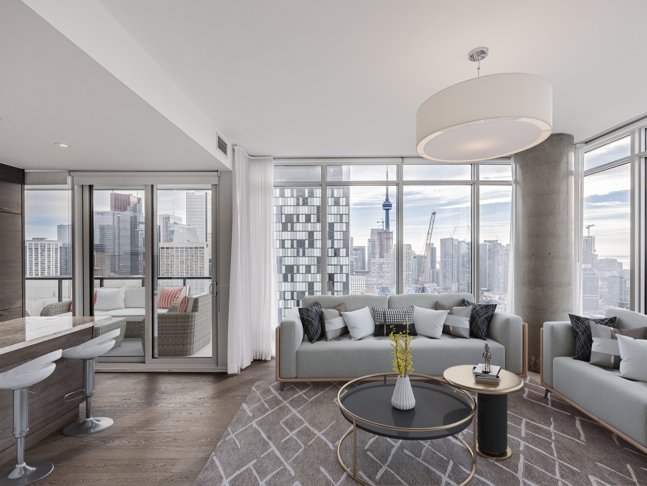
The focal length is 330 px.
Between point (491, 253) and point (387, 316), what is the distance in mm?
1906

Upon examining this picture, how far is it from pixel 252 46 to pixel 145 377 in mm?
3727

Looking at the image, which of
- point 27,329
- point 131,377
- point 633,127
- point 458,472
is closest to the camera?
point 458,472

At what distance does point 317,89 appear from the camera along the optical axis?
2703 millimetres

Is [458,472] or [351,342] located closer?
[458,472]

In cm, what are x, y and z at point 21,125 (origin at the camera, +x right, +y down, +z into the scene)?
(-229, -89, 259)

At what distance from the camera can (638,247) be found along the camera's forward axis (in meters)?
3.30

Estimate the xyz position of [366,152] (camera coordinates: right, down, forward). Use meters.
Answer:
(0.59, -1.20, 4.37)

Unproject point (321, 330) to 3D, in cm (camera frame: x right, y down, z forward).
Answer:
(-2, 101, 380)

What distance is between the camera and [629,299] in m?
3.39

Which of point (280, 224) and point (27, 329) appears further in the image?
point (280, 224)

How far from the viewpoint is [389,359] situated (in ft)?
11.1

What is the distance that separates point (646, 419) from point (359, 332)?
7.70 ft

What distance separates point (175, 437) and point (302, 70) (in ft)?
9.71

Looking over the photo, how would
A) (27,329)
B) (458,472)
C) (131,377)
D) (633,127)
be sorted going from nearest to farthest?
1. (458,472)
2. (27,329)
3. (633,127)
4. (131,377)

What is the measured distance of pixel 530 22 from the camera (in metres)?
1.86

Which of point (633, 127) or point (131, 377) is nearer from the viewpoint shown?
point (633, 127)

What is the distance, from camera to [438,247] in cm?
464

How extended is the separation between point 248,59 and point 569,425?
3709 mm

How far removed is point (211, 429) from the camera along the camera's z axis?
2.74 metres

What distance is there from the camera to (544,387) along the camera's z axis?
3.15 m

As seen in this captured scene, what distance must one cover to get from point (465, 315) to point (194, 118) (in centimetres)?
347

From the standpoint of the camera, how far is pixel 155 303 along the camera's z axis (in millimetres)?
4168
